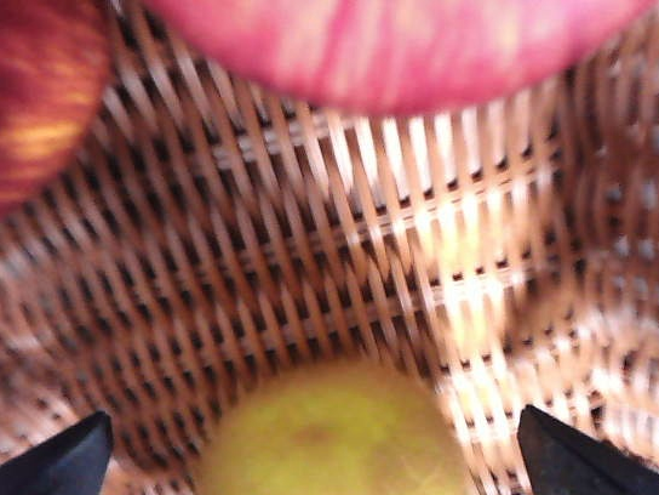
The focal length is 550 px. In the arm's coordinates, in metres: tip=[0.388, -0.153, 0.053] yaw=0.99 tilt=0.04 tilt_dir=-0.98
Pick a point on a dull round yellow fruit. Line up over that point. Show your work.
Dull round yellow fruit: pixel (339, 487)
Going straight down, the gripper lands at: (322, 424)
Offset right in the picture ≈ 0.004 m
Offset up in the picture ≈ 0.007 m (measured parallel to the ground, though from here the point appears below the landing spot)
Picture right, in the arm's axes = (cos(yaw), sin(yaw)) = (cos(0.99), sin(0.99)) = (0.549, 0.836)
Picture up, in the arm's axes = (-sin(yaw), cos(yaw)) = (-0.836, 0.549)
Move = offset right × picture right + offset up × picture up = 0.004 × (0.549, 0.836) + 0.007 × (-0.836, 0.549) = (-0.004, 0.007) m
Target = tip + move = (0.388, -0.153) + (-0.004, 0.007) = (0.384, -0.146) m
Distance to move = √((-0.004)² + 0.007²) = 0.008 m
Lined up before the move (within 0.02 m)? 0.008 < 0.02, so yes
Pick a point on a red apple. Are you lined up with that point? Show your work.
Red apple: pixel (406, 41)
Going straight down, the gripper lands at: (322, 424)
Offset right in the picture ≈ 0.009 m
Offset up in the picture ≈ 0.076 m
Picture right, in the arm's axes = (cos(yaw), sin(yaw)) = (cos(0.99), sin(0.99)) = (0.549, 0.836)
Picture up, in the arm's axes = (-sin(yaw), cos(yaw)) = (-0.836, 0.549)
Move = offset right × picture right + offset up × picture up = 0.009 × (0.549, 0.836) + 0.076 × (-0.836, 0.549) = (-0.059, 0.049) m
Target = tip + move = (0.388, -0.153) + (-0.059, 0.049) = (0.329, -0.104) m
Distance to move = √((-0.059)² + 0.049²) = 0.077 m
Lined up (within 0.02 m)? 0.077 ≥ 0.02, so no
